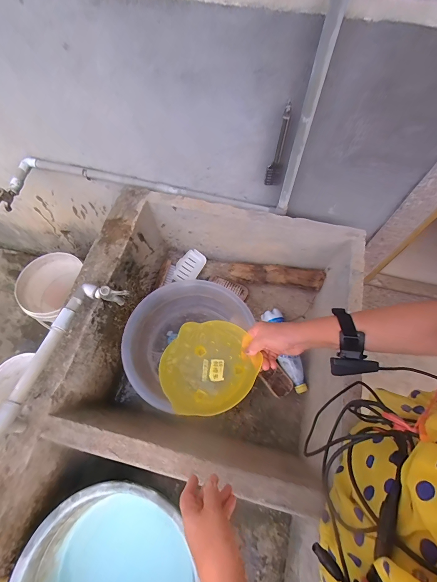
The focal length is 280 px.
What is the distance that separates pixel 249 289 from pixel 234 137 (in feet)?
1.42

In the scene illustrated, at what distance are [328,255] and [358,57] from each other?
0.44 meters

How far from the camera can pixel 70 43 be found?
0.56 m

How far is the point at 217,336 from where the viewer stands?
1.906ft

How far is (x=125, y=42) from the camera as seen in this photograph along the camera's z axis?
536mm

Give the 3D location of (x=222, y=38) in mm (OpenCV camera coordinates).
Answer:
(7, -436, 484)

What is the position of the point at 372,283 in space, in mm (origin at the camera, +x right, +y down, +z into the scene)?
(788, -37, 1431)

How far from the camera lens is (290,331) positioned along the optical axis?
0.49m

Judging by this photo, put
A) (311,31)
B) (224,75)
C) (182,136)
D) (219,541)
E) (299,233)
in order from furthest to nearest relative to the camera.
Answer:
(299,233) > (182,136) > (224,75) > (311,31) > (219,541)

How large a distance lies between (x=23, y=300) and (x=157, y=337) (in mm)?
807

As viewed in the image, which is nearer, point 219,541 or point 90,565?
point 219,541

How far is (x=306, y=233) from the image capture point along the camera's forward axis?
767 mm

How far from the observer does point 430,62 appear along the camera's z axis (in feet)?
1.57

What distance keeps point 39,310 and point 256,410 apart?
42.32 inches

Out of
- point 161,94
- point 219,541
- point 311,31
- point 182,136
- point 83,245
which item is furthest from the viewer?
point 83,245

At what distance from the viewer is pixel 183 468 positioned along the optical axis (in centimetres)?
53.8

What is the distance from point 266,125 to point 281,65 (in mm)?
112

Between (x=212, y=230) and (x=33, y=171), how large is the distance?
2.090ft

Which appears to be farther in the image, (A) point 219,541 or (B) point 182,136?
(B) point 182,136

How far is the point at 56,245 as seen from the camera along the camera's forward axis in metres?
1.42

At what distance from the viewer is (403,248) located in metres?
0.90

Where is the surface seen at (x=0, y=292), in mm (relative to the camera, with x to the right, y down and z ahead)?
(-1177, 10, 1509)

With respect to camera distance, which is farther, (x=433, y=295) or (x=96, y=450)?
(x=433, y=295)
